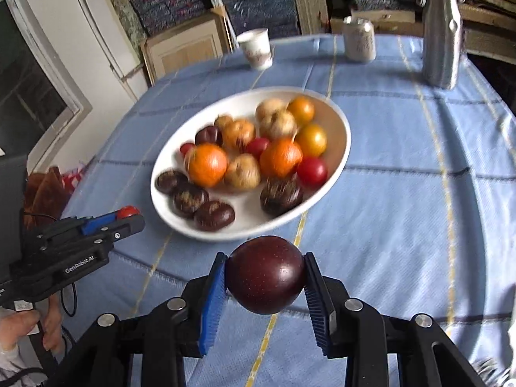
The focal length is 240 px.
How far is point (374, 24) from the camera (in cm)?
91.1
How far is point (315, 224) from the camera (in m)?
0.24
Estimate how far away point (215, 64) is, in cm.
59.0
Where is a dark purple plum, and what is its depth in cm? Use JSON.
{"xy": [265, 274], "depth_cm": 10.5}
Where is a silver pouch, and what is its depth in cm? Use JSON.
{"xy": [442, 34], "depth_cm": 23.4}
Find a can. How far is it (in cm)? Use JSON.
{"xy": [358, 38], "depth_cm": 36.2}
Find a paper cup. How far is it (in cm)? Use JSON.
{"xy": [256, 47], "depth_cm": 44.6}
